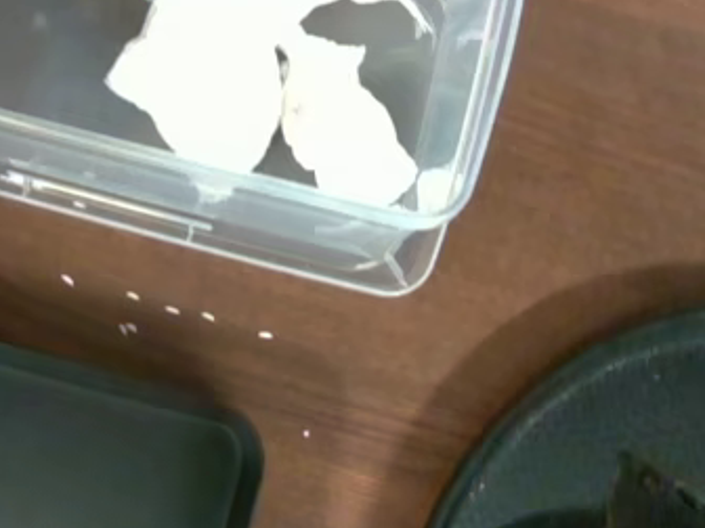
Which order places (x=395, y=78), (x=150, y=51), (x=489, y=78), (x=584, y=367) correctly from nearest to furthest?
1. (x=489, y=78)
2. (x=150, y=51)
3. (x=584, y=367)
4. (x=395, y=78)

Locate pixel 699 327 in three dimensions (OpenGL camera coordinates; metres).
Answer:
(0.165, -0.030, -0.343)

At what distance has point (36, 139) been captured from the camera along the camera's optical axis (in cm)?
23.6

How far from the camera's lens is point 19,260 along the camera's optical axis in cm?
32.1

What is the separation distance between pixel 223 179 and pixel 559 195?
0.197 m

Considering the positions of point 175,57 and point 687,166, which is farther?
point 687,166

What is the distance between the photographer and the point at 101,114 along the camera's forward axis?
1.118ft

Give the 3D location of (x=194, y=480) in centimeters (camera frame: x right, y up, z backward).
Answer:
(-7.3, -9.9, -30.7)

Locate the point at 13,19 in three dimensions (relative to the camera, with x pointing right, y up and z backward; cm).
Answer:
(-18.4, 13.3, -34.9)

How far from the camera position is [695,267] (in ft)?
1.192

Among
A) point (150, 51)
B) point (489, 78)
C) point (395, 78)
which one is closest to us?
point (489, 78)

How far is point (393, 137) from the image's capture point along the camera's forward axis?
1.063 ft

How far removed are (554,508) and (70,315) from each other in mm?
244

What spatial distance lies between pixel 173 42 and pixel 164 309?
126mm

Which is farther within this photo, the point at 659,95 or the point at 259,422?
the point at 659,95

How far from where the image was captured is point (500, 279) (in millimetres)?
349

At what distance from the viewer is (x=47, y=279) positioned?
1.051 ft

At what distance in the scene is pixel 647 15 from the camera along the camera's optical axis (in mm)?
397

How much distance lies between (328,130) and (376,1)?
101 millimetres

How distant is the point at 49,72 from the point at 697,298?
353 millimetres

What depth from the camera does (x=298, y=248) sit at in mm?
333

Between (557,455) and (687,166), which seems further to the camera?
(687,166)

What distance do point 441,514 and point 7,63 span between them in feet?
1.024
